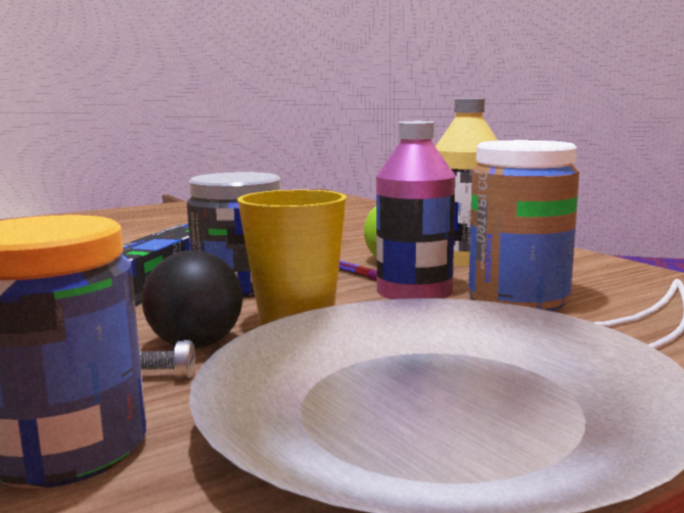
Is it the plate at pixel (450,409) or the ball at pixel (192,298) that's farther from the camera? The more distant is the ball.
distance from camera to the bottle at pixel (415,218)? Looks like 545mm.
Is the point at (663,343) located more distant from the camera compared to the point at (344,297)? No
Where along the depth axis is the point at (85,448), counting from the camera? 305mm.
How far into the scene is the point at (442,149), counting from the camera? That's 661mm.
Tell me the distance from the viewpoint to the point at (598,424). I'd estimate 339mm.
